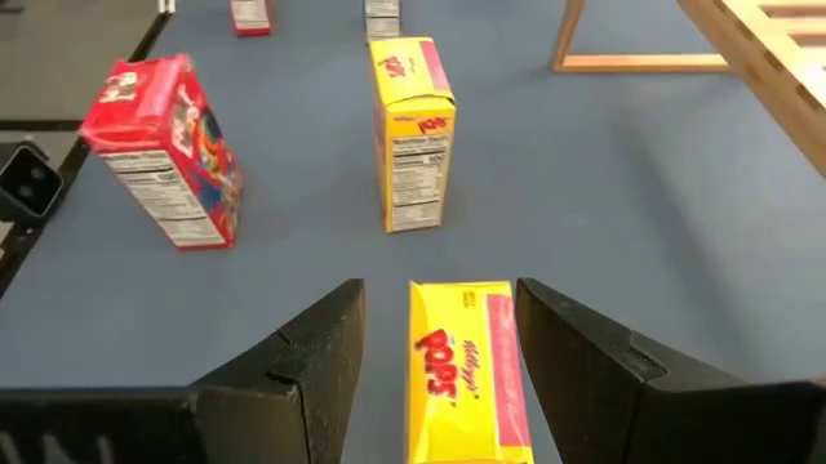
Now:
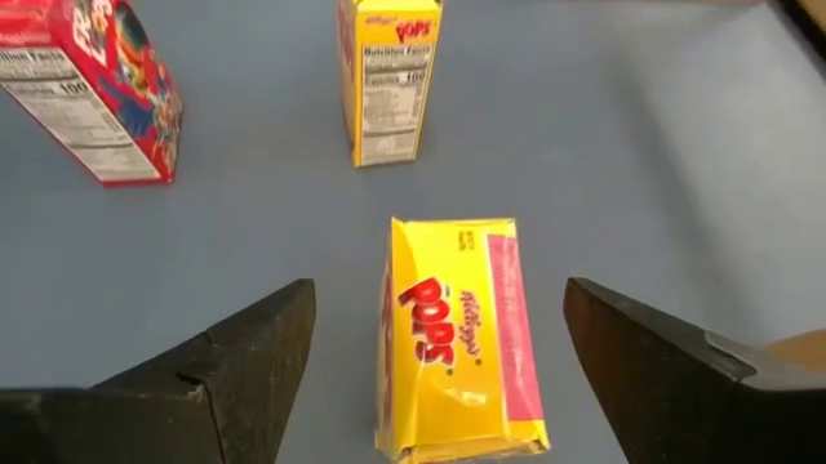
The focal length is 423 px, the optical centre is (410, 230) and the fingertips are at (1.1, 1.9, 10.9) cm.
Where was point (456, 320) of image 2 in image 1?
[459, 362]
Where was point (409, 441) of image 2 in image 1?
[422, 459]
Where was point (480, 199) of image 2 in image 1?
[496, 259]
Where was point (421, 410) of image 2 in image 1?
[431, 434]
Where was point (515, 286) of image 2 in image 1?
[508, 336]
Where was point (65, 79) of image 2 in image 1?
[163, 170]
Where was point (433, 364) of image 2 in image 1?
[440, 397]
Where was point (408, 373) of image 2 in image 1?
[420, 404]
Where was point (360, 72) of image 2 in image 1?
[390, 157]
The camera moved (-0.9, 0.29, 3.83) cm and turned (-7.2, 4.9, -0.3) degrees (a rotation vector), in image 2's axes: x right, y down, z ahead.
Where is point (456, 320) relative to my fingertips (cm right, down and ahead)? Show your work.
In image 1: (459, 362)
Lens distortion: small
Without the rotation = (459, 362) rotated by (7.2, -4.9, 0.3) degrees = (421, 305)
Disparity in x = 421 − 456 = -35 px
Pixels from centre = 421 − 410 = 11 px
Depth = (focal length × move right − pixels from centre × move ahead) ÷ disparity = (423 × (-0.9) − 11 × 3.83) ÷ (-35) = (-380.7 − 42.13) ÷ (-35) = -422.83 ÷ (-35) = 12.1 cm
Right of the camera = (x − centre x) × depth ÷ focal length = (456 − 410) × 12.1 ÷ 423 = 1.3 cm
Down from the camera = (y − centre y) × depth ÷ focal length = (320 − 230) × 12.1 ÷ 423 = 2.6 cm
From the fingertips = (right, down, depth) − fingertips = (1.3, 2.6, 12.1) − (1.1, 1.9, 10.9) = (0.2, 0.7, 1.2) cm
Between the fingers? maybe
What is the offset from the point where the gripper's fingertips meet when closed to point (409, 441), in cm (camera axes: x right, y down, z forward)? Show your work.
In image 1: (422, 459)
Lens distortion: small
Without the rotation = (422, 459) rotated by (7.2, -4.9, 0.3) degrees = (385, 395)
Disparity in y = 395 − 441 = -46 px
Pixels from centre = 395 − 230 = 165 px
Depth = (focal length × move down − pixels from centre × move ahead) ÷ disparity = (423 × 0.29 − 165 × 3.83) ÷ (-46) = (122.67 − 631.95) ÷ (-46) = -509.28 ÷ (-46) = 11.1 cm
Right of the camera = (x − centre x) × depth ÷ focal length = (409 − 410) × 11.1 ÷ 423 = 0.0 cm
Down from the camera = (y − centre y) × depth ÷ focal length = (441 − 230) × 11.1 ÷ 423 = 5.5 cm
From the fingertips = (right, down, depth) − fingertips = (0.0, 5.5, 11.1) − (1.1, 1.9, 10.9) = (-1.1, 3.6, 0.2) cm
Between the fingers? no
